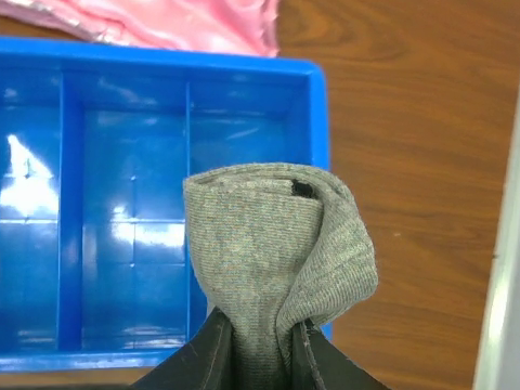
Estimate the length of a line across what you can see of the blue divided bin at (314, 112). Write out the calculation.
Physical size ≈ 20.6 cm
Edges: (121, 48), (121, 367)
Size in the image = 367 − 48 = 319 px
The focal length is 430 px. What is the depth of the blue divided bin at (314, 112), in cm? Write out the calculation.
Distance from the camera = focal length × physical size / size in the image = 430 × 20.6 / 319 = 27.8 cm
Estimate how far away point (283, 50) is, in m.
0.372
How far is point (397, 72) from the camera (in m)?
0.391
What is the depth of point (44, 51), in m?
0.270
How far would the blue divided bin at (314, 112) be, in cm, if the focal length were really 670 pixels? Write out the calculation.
Distance from the camera = focal length × physical size / size in the image = 670 × 20.6 / 319 = 43.3 cm
